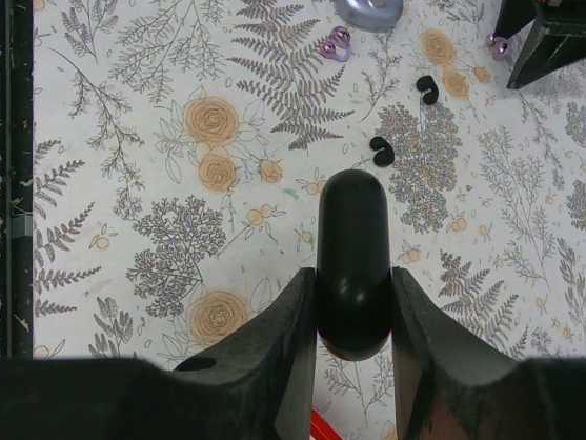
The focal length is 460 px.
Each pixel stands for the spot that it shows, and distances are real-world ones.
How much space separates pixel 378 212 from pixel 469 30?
0.39 metres

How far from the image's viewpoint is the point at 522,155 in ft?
1.43

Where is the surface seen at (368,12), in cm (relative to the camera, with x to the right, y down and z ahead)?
(6.7, -18.2, 39.3)

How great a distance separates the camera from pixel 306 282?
0.13 metres

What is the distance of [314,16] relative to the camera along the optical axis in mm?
403

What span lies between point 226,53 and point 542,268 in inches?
13.53

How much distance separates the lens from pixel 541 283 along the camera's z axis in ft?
1.33

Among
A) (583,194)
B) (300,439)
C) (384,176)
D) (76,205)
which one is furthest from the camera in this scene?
(583,194)

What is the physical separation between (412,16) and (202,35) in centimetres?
20.6

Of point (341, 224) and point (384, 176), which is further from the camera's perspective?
point (384, 176)

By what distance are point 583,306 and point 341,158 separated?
0.930 ft

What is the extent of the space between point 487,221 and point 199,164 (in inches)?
10.16

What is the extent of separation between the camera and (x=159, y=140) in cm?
34.1

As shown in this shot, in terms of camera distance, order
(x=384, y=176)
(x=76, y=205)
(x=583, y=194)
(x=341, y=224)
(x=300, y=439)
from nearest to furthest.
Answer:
(x=300, y=439), (x=341, y=224), (x=76, y=205), (x=384, y=176), (x=583, y=194)

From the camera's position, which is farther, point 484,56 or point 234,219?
point 484,56

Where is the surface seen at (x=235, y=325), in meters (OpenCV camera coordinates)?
(-0.039, 0.074, 0.324)

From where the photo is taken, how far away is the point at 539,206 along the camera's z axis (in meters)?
0.43

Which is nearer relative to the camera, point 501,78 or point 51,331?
point 51,331

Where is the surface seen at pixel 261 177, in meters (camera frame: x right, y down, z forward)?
(-0.023, -0.032, 0.355)

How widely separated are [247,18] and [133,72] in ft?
0.34

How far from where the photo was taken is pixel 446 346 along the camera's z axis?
0.08 metres

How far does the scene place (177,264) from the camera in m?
0.32

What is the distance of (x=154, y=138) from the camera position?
1.116ft
